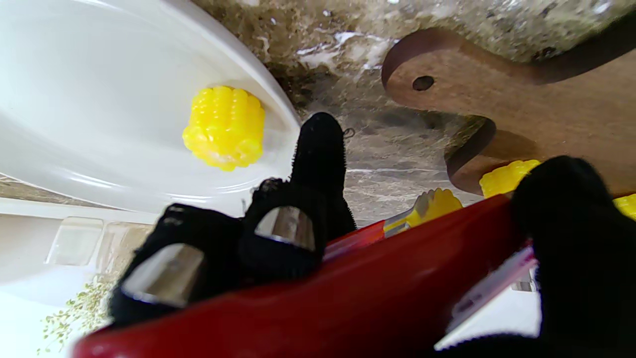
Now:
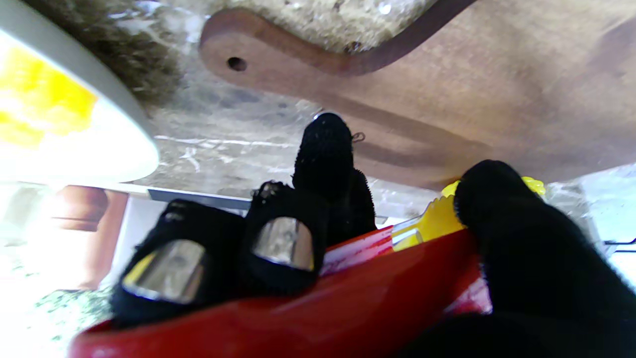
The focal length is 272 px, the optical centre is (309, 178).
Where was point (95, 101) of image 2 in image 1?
[264, 135]
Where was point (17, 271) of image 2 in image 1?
hidden
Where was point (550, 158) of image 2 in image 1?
out of view
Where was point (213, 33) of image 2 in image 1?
[414, 53]
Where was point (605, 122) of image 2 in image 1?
out of view
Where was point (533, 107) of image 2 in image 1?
out of view
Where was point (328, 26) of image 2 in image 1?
[525, 34]
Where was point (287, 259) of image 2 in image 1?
moved
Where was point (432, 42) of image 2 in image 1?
out of view
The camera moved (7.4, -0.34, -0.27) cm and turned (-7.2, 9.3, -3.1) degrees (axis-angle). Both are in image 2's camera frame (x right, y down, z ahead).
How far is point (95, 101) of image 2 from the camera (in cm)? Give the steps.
Same point in image 1: (264, 135)
Lens distortion: small
Corrected for the turn = (264, 135) rotated by (7.2, -9.3, 3.1) degrees = (218, 93)
Parallax in x = 218 - 95 = 123 px
Pixels from centre = 218 - 309 = -91 px
Depth = (focal length · move right - pixels from centre · move ahead) / parallax = (272 · 7.4 - (-91) · (-0.27)) / 123 = (2012.8 - 24.57) / 123 = 1988.23 / 123 = 16.2 cm
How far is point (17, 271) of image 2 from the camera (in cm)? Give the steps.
Same point in image 1: hidden, so can't triangulate
Estimated depth ≈ 39.9 cm
